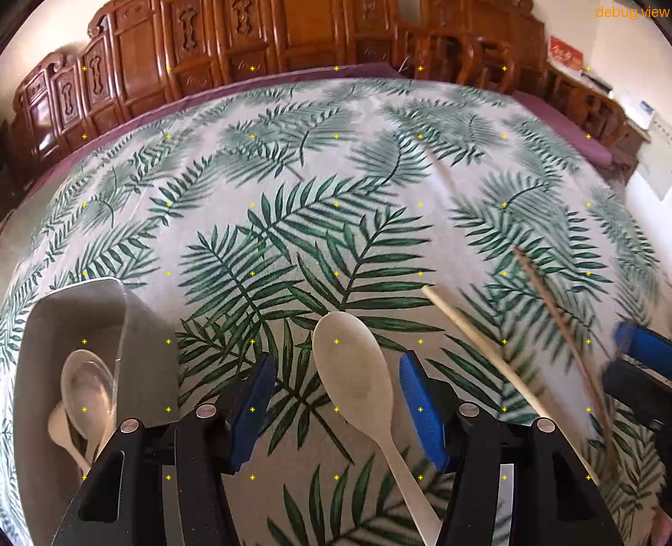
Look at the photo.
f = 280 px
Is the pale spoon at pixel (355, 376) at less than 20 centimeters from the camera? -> yes
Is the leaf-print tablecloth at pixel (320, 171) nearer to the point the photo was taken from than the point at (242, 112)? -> yes
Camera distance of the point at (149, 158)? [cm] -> The point at (149, 158) sits about 28.7 centimeters away.
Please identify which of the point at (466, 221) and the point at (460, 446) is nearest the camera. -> It's the point at (460, 446).
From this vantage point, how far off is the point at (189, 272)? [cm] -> It's 17.4 centimeters away.
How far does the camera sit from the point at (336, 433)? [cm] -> It's 11.7 centimeters away.
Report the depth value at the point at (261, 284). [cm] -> Close to 16.7 centimeters.
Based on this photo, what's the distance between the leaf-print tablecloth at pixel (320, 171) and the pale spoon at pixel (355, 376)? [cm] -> About 17.8 centimeters, straight-line.
